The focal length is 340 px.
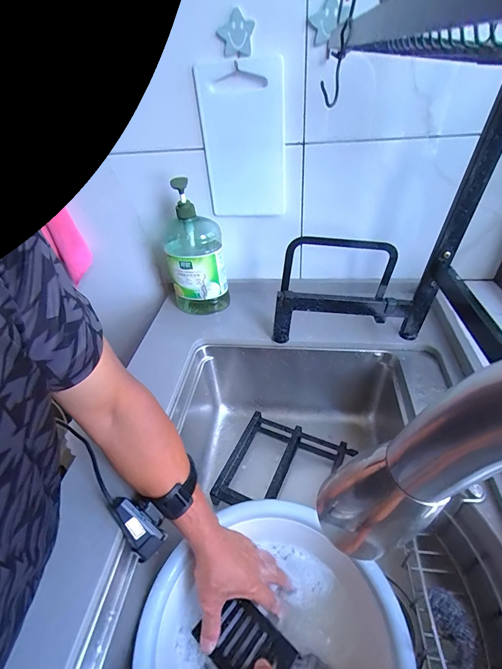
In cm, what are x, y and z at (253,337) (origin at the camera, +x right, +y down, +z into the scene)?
(0.5, 0.5, 68.3)

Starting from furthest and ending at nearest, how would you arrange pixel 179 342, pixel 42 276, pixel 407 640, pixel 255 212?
1. pixel 179 342
2. pixel 255 212
3. pixel 407 640
4. pixel 42 276

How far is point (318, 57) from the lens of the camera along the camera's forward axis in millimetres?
548

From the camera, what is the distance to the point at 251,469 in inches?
27.17

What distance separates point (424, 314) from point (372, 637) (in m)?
0.511

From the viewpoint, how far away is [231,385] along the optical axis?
768 millimetres

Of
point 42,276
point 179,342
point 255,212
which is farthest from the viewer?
point 179,342

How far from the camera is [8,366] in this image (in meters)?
0.235

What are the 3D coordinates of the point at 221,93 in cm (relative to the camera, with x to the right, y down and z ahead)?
(-5.1, -41.8, 58.9)

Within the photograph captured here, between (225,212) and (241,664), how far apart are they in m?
0.726

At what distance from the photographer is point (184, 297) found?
73.5cm

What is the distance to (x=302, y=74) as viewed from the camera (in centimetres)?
56.6

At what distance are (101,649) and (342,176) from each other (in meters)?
1.148

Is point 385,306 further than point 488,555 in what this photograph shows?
Yes

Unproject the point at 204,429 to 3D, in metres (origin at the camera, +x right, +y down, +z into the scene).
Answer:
(-0.103, 0.211, 0.757)

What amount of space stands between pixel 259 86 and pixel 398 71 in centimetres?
27.0

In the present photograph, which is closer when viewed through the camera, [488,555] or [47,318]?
[47,318]

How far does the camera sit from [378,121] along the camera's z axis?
73.0 centimetres

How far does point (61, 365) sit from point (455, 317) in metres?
0.625

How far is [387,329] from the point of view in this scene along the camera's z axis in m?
0.660

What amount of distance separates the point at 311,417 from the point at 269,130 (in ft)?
1.910

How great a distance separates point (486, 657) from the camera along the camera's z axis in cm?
38.6

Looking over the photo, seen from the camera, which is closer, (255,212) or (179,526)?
(179,526)
